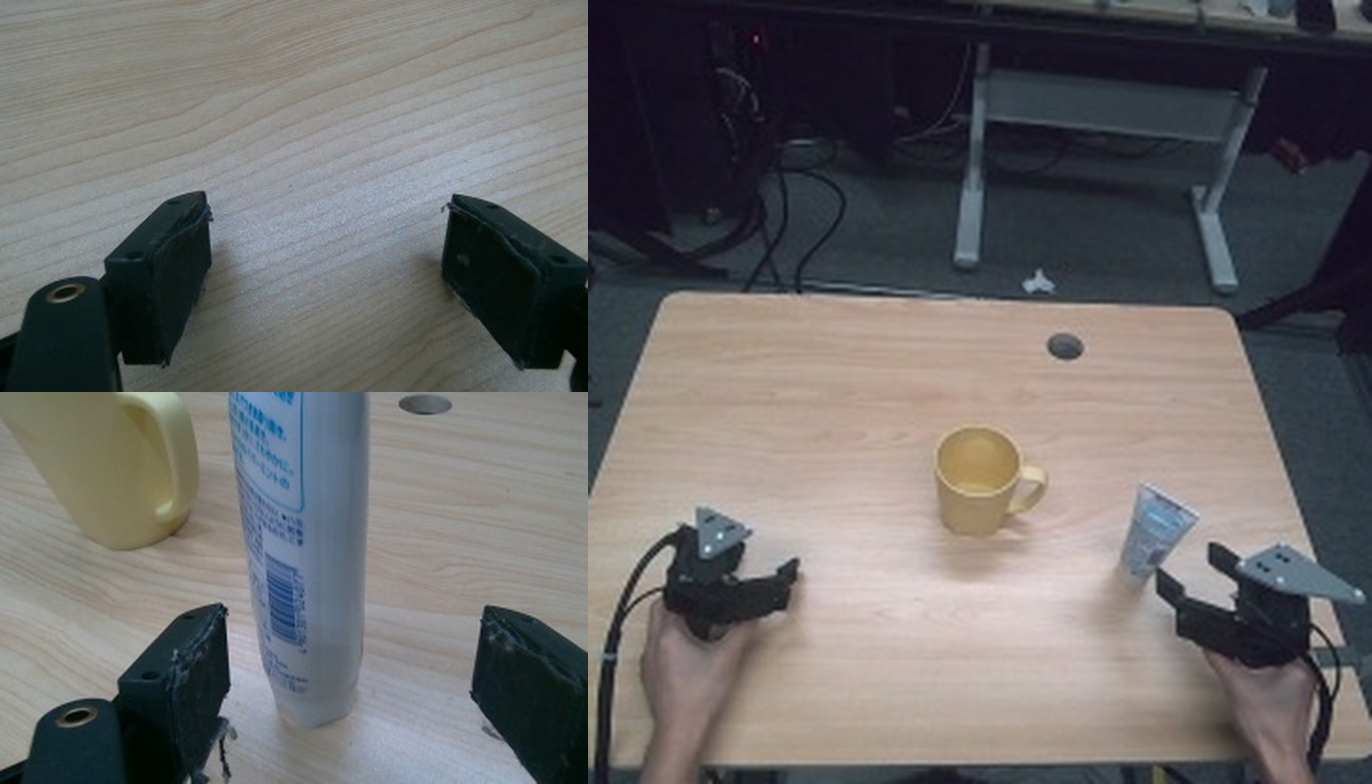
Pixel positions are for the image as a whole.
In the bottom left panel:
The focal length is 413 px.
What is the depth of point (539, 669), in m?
0.077
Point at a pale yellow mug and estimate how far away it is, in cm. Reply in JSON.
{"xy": [102, 457], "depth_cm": 20.6}
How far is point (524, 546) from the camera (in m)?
0.245
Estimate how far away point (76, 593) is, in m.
0.233
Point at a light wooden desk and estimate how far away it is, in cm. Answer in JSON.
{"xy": [532, 514], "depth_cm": 26.6}
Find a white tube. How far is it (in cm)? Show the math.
Location: (307, 563)
Edges: (248, 559), (365, 559)
Apparent size = 365 - 248 = 117 px
Physical size: about 3.4 cm
Distance = focal length * physical size / apparent size = 413 * 3.4 / 117 = 12.0 cm
